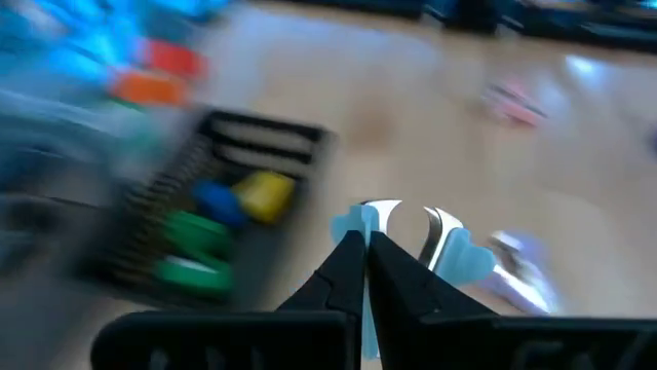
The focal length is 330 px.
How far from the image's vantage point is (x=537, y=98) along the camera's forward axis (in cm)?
38.3

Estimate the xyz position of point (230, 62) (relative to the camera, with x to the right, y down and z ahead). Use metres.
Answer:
(-0.127, -0.158, 0.416)

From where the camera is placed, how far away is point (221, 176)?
0.289m

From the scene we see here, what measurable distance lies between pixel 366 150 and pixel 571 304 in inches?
7.81

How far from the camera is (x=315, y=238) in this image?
25.5cm

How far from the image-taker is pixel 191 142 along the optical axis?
0.860 feet

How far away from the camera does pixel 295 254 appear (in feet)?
0.808

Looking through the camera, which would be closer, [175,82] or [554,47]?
[175,82]

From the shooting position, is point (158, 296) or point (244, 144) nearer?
point (158, 296)

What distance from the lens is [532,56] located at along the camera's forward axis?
44.4 cm

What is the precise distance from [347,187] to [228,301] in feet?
0.432

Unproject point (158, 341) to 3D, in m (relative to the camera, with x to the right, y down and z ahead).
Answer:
(-0.019, 0.017, 0.036)

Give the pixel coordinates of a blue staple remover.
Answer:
[465, 260]

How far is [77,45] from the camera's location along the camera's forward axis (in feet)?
1.021

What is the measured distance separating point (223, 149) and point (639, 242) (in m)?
0.346

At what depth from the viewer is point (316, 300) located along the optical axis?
0.203 ft

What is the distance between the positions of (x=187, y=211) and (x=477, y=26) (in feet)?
1.555

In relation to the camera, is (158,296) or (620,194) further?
(620,194)
